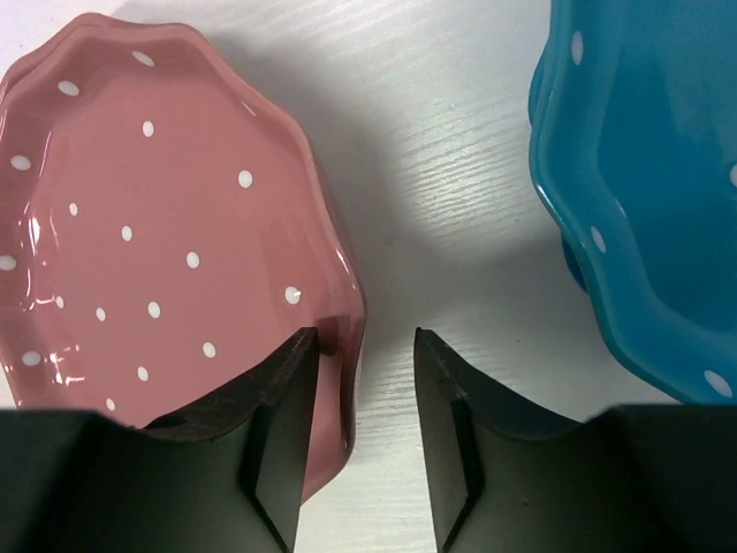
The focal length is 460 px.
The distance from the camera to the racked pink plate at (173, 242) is 17.2 centimetres.
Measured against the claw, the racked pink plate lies left.
